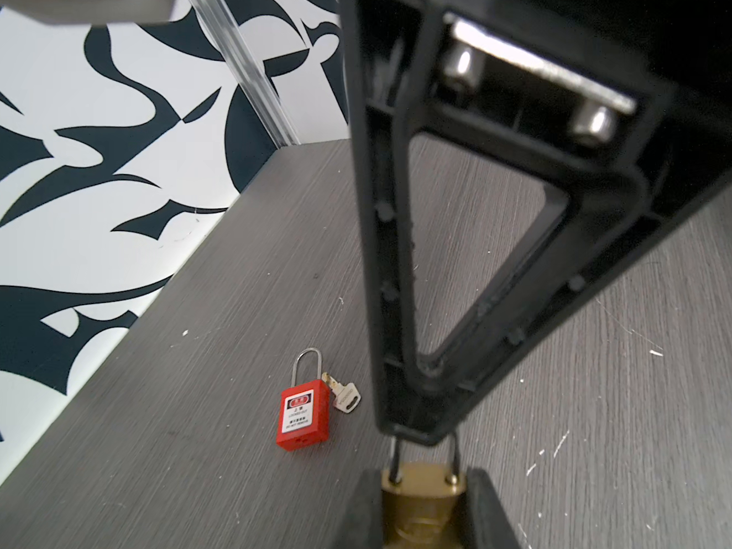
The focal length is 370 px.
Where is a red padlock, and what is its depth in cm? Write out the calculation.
Pixel: (305, 401)
Endpoints: (281, 398), (329, 400)
Size in the image = sqrt((329 - 281)^2 + (400 - 398)^2) = 48 px
True size ≈ 4.4 cm
Depth = focal length * true size / size in the image = 370 * 4.4 / 48 = 33.9 cm
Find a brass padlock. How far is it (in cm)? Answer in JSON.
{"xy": [423, 489], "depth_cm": 8.9}
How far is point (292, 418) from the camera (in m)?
0.31
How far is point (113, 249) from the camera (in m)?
0.52
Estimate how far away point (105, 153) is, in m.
0.51
